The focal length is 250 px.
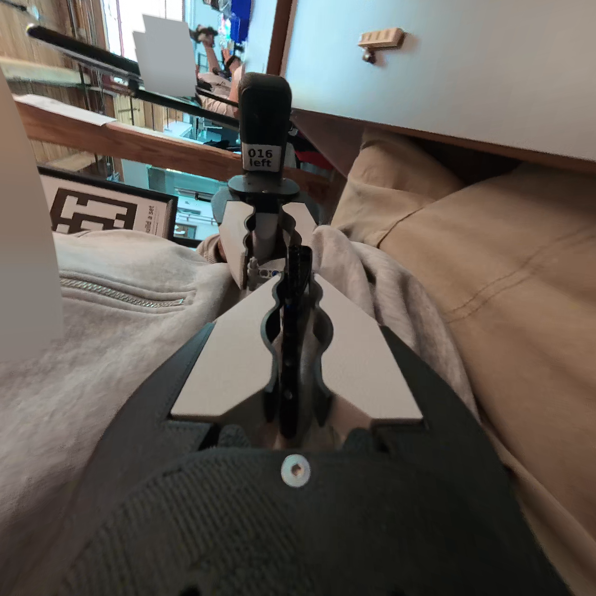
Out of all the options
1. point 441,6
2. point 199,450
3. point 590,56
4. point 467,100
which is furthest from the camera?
point 441,6

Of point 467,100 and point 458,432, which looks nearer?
point 458,432

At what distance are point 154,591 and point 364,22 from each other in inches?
14.79

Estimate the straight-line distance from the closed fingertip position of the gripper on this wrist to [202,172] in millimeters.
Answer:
1908

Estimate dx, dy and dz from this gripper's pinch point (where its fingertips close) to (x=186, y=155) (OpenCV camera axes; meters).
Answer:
(-0.733, -0.919, 1.490)

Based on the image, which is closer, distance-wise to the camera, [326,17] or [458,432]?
[458,432]

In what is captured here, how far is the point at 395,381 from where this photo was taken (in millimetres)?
73

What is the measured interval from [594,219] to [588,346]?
56mm

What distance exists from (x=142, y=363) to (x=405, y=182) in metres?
0.27

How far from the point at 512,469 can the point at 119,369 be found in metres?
0.18

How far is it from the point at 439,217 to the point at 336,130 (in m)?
0.64

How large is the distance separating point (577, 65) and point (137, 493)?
7.23 inches

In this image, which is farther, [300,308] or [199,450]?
[300,308]

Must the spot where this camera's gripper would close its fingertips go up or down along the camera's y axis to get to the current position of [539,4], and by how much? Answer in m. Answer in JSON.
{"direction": "up", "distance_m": 0.107}

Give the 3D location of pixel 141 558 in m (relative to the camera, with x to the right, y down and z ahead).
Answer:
(-0.025, 0.041, 0.040)

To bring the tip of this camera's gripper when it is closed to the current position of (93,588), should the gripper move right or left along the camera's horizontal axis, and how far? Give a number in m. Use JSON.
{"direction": "left", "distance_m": 0.030}

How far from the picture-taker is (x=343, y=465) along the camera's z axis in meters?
0.05

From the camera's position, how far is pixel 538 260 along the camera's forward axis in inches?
4.80

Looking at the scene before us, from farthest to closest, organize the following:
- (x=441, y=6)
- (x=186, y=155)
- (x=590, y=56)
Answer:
1. (x=186, y=155)
2. (x=441, y=6)
3. (x=590, y=56)

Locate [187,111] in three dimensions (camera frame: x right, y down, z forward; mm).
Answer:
(-322, -546, 733)

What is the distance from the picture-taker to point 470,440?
2.32 inches

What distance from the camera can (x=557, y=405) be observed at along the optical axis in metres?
0.11

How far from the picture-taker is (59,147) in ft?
13.62

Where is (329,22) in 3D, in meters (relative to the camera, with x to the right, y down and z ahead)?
(0.041, -0.357, 0.324)

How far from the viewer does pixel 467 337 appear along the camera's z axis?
141mm

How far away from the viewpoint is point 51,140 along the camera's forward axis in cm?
146.4

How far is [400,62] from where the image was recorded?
0.18 meters
